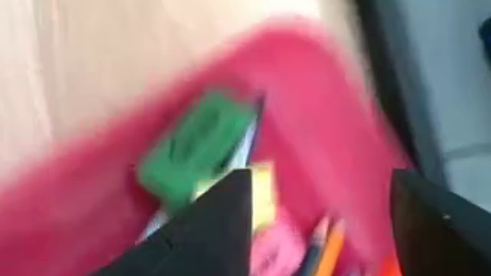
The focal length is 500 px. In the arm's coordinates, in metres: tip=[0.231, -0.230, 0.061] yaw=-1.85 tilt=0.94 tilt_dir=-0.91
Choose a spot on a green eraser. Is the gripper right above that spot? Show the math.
Green eraser: at (194, 144)
Spot straight below the gripper: (157, 219)
Error right in the image: about 0.005 m
Error up in the image: about 0.024 m
Image right, in the arm's axes = (cos(yaw), sin(yaw)) = (cos(-1.85), sin(-1.85)) = (-0.276, -0.961)
Image up, in the arm's axes = (-sin(yaw), cos(yaw)) = (0.961, -0.276)
Move = error right * image right + error up * image up = 0.005 * (-0.276, -0.961) + 0.024 * (0.961, -0.276) = (0.022, -0.011) m
Goal = tip + move = (0.231, -0.230) + (0.022, -0.011) = (0.253, -0.241) m
Length of the move = sqrt(0.022^2 + (-0.011)^2) = 0.025 m
Lined up (within 0.02 m)? 0.025 >= 0.02, so no
